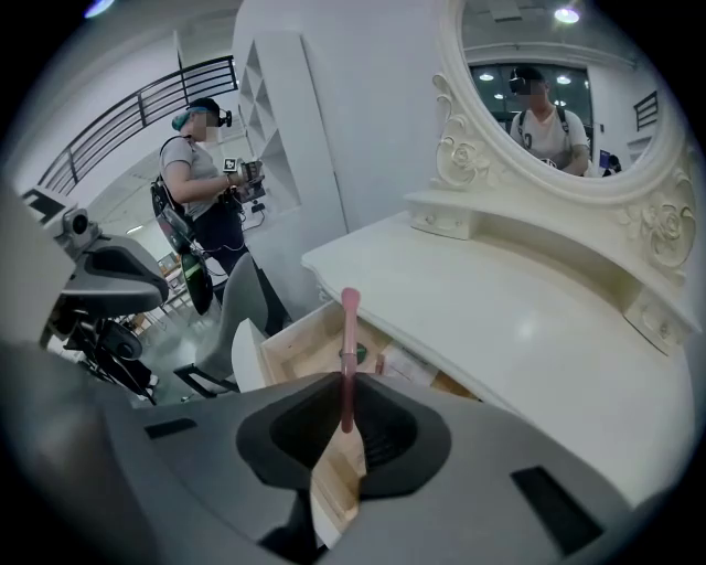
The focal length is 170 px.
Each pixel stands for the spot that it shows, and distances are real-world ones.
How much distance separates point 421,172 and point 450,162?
133 millimetres

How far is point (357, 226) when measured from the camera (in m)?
0.959

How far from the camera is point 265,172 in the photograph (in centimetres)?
116.9

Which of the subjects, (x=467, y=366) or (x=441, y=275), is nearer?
(x=467, y=366)

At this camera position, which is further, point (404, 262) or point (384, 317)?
point (404, 262)

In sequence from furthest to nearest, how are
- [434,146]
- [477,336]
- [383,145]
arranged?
[383,145] > [434,146] > [477,336]

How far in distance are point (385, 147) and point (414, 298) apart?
2.042 feet

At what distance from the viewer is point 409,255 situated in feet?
1.108

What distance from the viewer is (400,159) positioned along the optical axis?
0.491 m

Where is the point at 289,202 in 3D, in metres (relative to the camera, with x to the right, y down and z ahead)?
(-0.549, -0.824, 1.381)

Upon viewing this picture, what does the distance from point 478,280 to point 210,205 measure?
1092mm

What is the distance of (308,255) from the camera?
1.462ft

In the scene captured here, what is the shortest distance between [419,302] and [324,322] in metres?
0.221

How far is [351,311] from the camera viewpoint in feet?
0.474

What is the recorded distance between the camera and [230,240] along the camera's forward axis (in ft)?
2.530

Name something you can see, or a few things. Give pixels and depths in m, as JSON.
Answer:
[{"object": "pink stick", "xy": [348, 348], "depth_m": 0.127}]

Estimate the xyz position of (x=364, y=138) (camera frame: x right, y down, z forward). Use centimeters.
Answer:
(6.5, -64.6, 55.3)

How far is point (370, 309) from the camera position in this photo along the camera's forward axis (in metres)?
0.243
